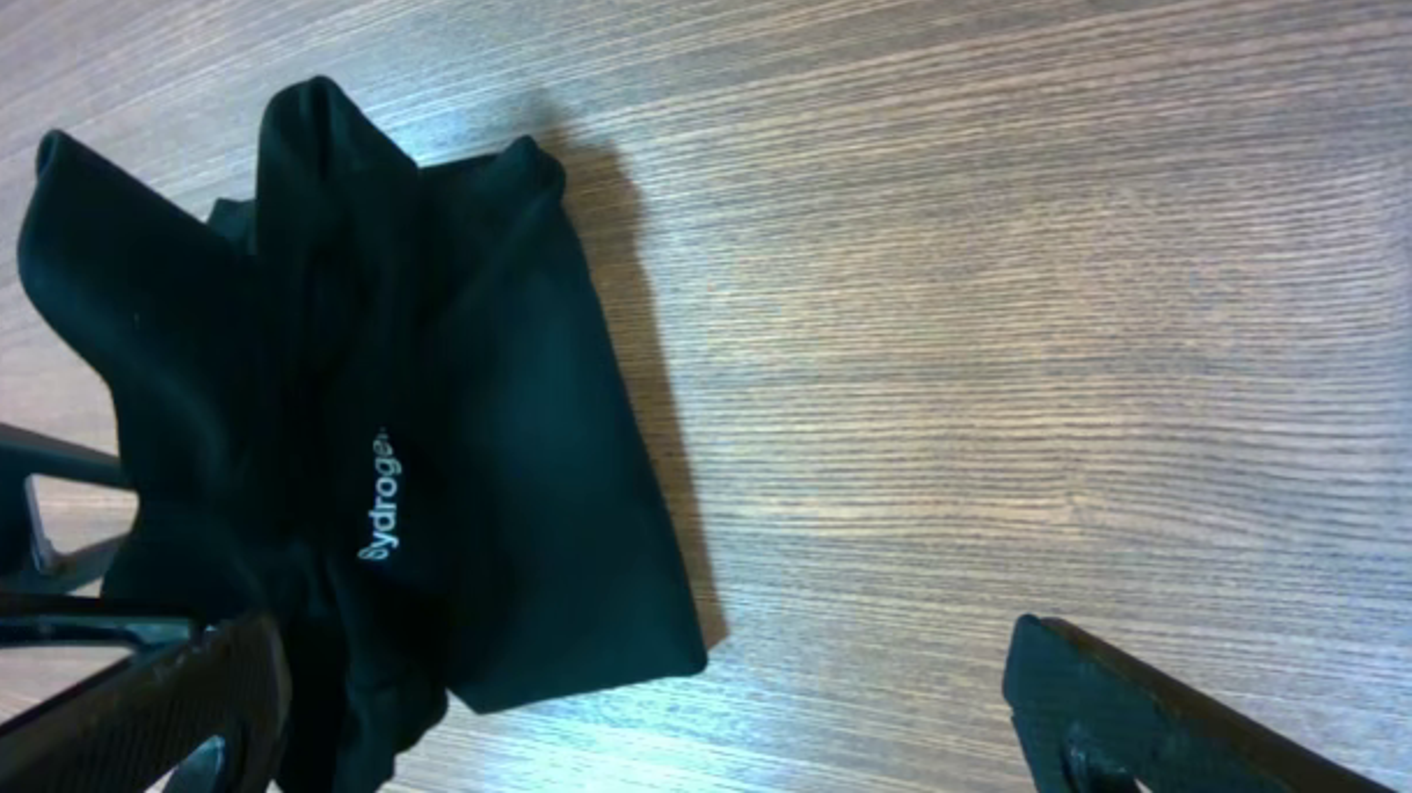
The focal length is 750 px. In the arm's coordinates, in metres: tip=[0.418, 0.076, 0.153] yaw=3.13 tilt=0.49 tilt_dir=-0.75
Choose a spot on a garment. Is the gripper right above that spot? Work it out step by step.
Garment: pixel (341, 342)
Spot straight below the gripper: (850, 435)
Error right in the picture ≈ -0.155 m
Error up in the picture ≈ 0.028 m
Picture right, in the arm's axes = (cos(yaw), sin(yaw)) = (cos(3.13), sin(3.13)) = (-1.000, 0.012)
Picture up, in the arm's axes = (-sin(yaw), cos(yaw)) = (-0.012, -1.000)
Move = error right · picture right + error up · picture up = -0.155 · (-1.000, 0.012) + 0.028 · (-0.012, -1.000) = (0.155, -0.030) m
Target = tip + move = (0.418, 0.076) + (0.155, -0.030) = (0.573, 0.046) m
Distance to move = √(0.155² + (-0.030)²) = 0.158 m
Lined up (within 0.02 m)? 0.158 ≥ 0.02, so no
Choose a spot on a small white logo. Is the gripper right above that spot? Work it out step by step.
Small white logo: pixel (383, 460)
Spot straight below the gripper: (850, 435)
Error right in the picture ≈ -0.146 m
Error up in the picture ≈ -0.012 m
Picture right, in the arm's axes = (cos(yaw), sin(yaw)) = (cos(3.13), sin(3.13)) = (-1.000, 0.012)
Picture up, in the arm's axes = (-sin(yaw), cos(yaw)) = (-0.012, -1.000)
Move = error right · picture right + error up · picture up = -0.146 · (-1.000, 0.012) + (-0.012) · (-0.012, -1.000) = (0.146, 0.010) m
Target = tip + move = (0.418, 0.076) + (0.146, 0.010) = (0.564, 0.086) m
Distance to move = √(0.146² + 0.010²) = 0.146 m
Lined up (within 0.02 m)? 0.146 ≥ 0.02, so no
